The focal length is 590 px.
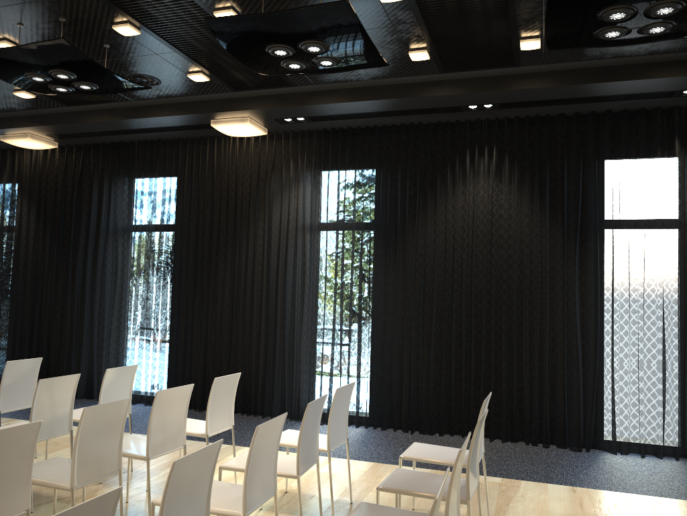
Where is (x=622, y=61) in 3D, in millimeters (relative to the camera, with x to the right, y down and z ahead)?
(2514, -1766, 5353)

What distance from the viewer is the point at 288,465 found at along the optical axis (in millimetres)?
3573

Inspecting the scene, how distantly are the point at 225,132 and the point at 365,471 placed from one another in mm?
4279

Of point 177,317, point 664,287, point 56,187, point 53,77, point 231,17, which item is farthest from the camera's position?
point 56,187

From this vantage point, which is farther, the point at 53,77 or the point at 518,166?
the point at 518,166

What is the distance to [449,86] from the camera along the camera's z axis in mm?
5908

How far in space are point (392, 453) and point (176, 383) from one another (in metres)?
3.16

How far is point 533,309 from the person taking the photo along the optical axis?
247 inches

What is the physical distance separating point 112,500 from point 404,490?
5.77 feet

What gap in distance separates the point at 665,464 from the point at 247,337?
4608 millimetres

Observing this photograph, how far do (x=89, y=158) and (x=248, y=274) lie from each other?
118 inches

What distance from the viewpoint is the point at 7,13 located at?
4791 mm

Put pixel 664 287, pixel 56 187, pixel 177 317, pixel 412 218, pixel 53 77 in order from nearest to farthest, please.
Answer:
pixel 53 77 → pixel 664 287 → pixel 412 218 → pixel 177 317 → pixel 56 187

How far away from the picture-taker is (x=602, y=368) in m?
6.04

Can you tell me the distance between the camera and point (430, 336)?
21.7 feet

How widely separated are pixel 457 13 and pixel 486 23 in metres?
0.31

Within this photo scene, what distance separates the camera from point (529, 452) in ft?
19.4

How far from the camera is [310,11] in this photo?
3.87m

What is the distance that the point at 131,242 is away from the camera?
26.0ft

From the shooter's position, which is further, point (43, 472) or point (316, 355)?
point (316, 355)

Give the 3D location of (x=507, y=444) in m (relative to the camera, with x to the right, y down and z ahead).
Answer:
(1.72, 1.95, 6.22)

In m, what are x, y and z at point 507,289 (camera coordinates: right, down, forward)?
(1.75, 0.33, 6.33)

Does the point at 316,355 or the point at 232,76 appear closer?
the point at 232,76
